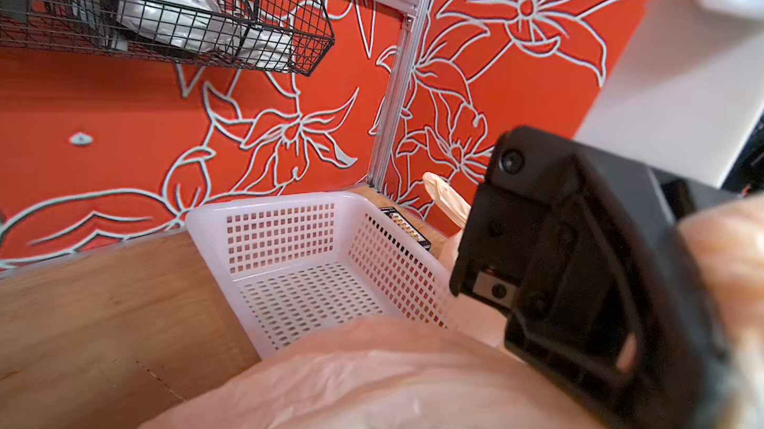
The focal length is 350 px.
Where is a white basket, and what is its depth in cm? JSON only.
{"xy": [313, 262], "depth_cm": 57.5}
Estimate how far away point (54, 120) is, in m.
0.40
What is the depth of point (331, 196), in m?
0.57
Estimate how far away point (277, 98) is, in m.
0.62
